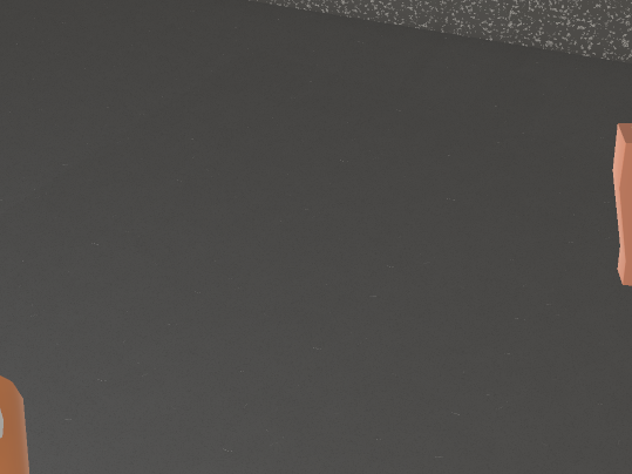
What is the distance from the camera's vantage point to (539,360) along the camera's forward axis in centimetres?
187.1

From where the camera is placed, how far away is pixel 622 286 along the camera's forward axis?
6.710ft

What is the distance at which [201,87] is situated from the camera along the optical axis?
2701 millimetres

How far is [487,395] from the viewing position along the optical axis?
1.797 meters

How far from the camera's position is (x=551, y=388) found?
1.814 meters

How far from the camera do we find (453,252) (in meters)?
2.127

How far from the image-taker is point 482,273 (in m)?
2.071
